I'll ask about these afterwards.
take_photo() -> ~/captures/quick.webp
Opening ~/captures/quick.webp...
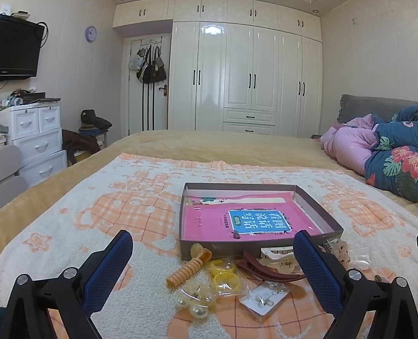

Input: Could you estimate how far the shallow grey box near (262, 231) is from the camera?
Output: 0.36 metres
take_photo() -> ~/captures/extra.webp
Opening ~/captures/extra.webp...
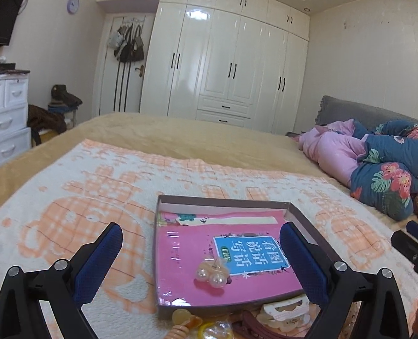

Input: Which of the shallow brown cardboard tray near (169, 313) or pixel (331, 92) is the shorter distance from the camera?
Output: the shallow brown cardboard tray near (169, 313)
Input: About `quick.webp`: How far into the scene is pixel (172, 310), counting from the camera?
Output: 0.18 metres
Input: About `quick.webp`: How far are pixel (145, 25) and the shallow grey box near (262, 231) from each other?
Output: 3.32 metres
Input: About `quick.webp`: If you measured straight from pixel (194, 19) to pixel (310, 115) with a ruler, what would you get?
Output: 2.30 metres
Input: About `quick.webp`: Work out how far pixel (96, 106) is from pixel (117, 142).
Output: 1.71 metres
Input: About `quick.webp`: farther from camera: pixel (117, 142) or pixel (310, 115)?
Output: pixel (310, 115)
